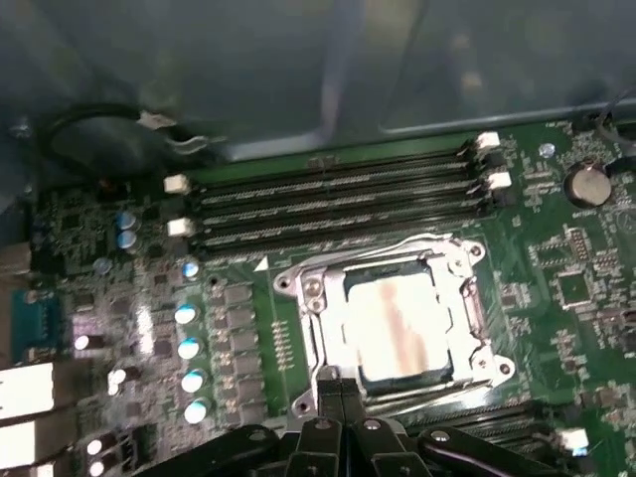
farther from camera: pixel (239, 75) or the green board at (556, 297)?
The green board at (556, 297)
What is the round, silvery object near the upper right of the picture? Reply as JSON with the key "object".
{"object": "coin cell battery"}
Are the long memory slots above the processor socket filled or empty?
They look empty.
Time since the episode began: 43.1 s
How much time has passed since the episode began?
43.1 s
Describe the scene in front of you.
You are looking down at a green circuit board inside a dark metal case, with your black gripper at the bottom of the view. A square processor sits in a metal socket near the middle, with long black slots above and below it. Small electronic parts and metal connectors fill the left side.
